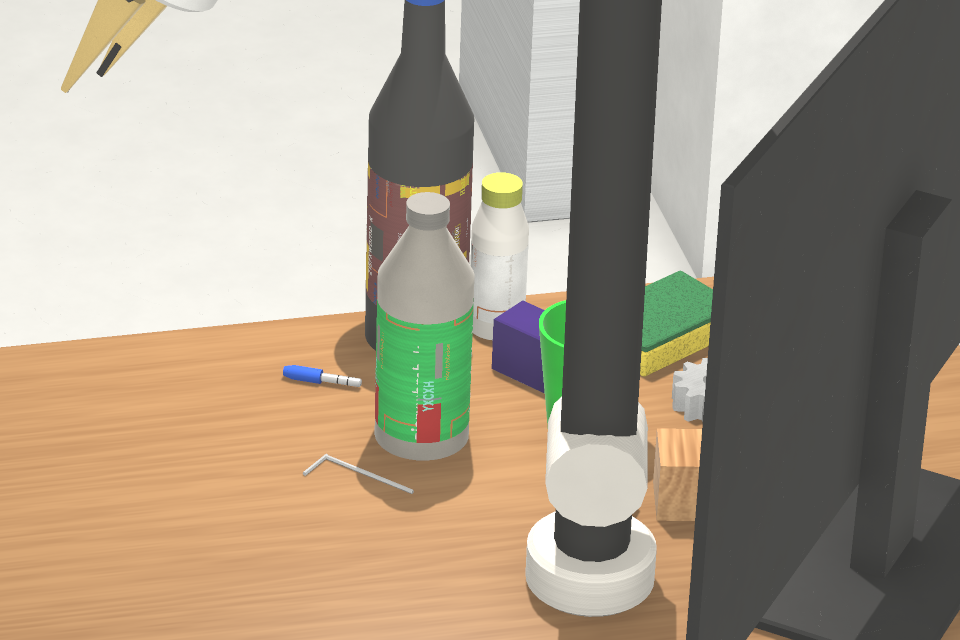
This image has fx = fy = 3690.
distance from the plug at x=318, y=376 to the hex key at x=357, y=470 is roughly 0.1 meters
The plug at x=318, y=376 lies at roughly 2.7 meters from the camera.
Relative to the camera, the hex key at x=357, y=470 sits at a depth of 2.6 meters.
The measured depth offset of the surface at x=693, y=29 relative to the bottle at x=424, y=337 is 1.6 meters.
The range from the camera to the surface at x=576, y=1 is 4.2 meters.
